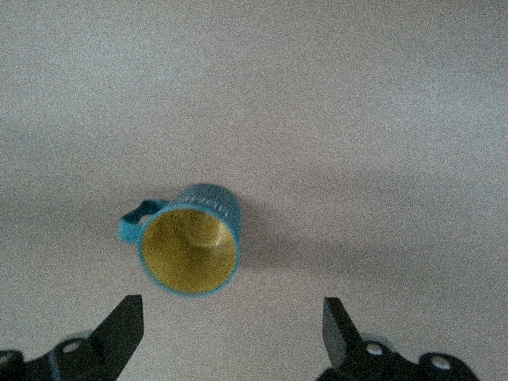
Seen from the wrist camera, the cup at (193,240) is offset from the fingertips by 5.8 cm to the left.
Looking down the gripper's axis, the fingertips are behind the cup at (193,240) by 17.9 cm.
